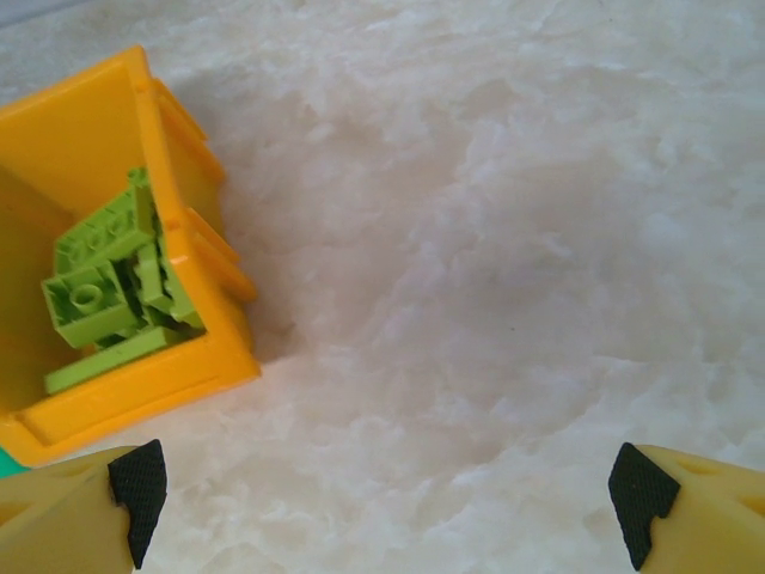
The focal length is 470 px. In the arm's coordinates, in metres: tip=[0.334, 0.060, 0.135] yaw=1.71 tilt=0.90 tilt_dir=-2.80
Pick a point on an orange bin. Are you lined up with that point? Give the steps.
Orange bin: pixel (144, 383)
Going straight down, the gripper lands at: (453, 487)
Gap right in the image ≈ -0.129 m
Gap up in the image ≈ 0.042 m
Image right, in the arm's axes = (cos(yaw), sin(yaw)) = (cos(1.71), sin(1.71)) = (-0.139, 0.990)
Image up, in the arm's axes = (-sin(yaw), cos(yaw)) = (-0.990, -0.139)
Move = gap right × image right + gap up × image up = -0.129 × (-0.139, 0.990) + 0.042 × (-0.990, -0.139) = (-0.024, -0.134) m
Goal = tip + move = (0.334, 0.060) + (-0.024, -0.134) = (0.310, -0.074) m
Length of the move = √((-0.024)² + (-0.134)²) = 0.136 m
Lined up (within 0.02 m)? 0.136 ≥ 0.02, so no
